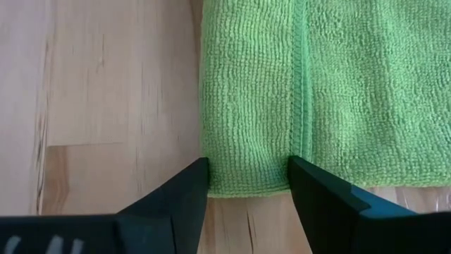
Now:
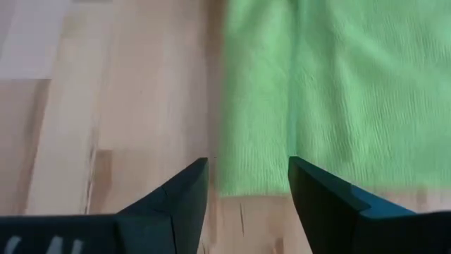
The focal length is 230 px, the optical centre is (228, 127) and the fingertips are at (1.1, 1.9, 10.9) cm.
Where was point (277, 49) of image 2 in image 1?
out of view
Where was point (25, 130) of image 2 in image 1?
out of view
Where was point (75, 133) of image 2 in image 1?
[19, 129]
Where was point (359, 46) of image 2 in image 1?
out of view
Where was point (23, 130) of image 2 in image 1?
out of view
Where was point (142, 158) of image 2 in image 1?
[108, 154]
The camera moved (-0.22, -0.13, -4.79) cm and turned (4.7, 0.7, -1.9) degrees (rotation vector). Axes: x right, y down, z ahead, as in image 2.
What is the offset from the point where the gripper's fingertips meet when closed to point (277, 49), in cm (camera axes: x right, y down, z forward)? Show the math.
Match in image 1: out of view, so can't triangulate
Depth by eye ≈ 17.8 cm
Right of the camera = (x − centre x) × depth / focal length = (277 − 228) × 17.8 / 230 = 3.8 cm
Down from the camera = (y − centre y) × depth / focal length = (49 − 127) × 17.8 / 230 = -6.0 cm
Offset = (right, down, depth) − fingertips = (3.8, -6.0, 17.8) − (1.1, 1.9, 10.9) = (2.7, -7.9, 6.9) cm
Would closing now pinch that exact spot? no
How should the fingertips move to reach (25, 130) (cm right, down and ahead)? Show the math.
Match in image 1: out of view, so can't triangulate
Depth by eye ≈ 16.9 cm
Right of the camera ≈ -15.2 cm
Down from the camera ≈ 0.2 cm
Offset = (right, down, depth) − fingertips = (-15.2, 0.2, 16.9) − (1.1, 1.9, 10.9) = (-16.3, -1.7, 6.0) cm
Would closing now pinch that exact spot? no
